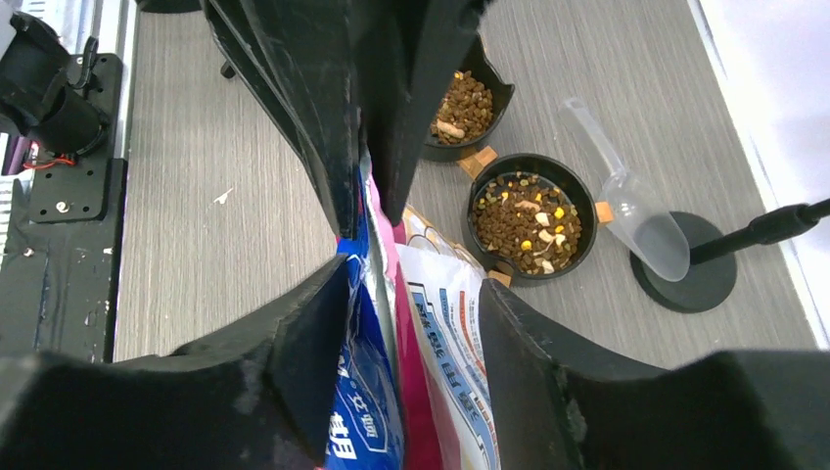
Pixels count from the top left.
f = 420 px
How close are the fingertips to the bowl near [520, 162], distance-wise?
[A] 76.7 cm
[B] 119.0 cm
[C] 31.8 cm
[D] 49.4 cm
[C]
How far are the fingers' ends from the round-based stand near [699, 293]?
[A] 41.0 cm
[B] 22.6 cm
[A]
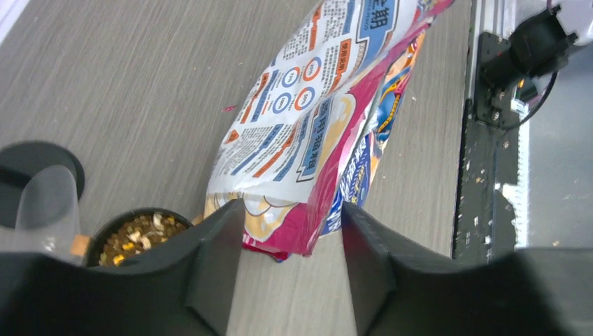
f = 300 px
How close are the fingertips to the round-based stand near [27, 157], distance-wise?
[A] 23.2 cm
[B] 8.1 cm
[C] 39.3 cm
[D] 13.7 cm
[C]
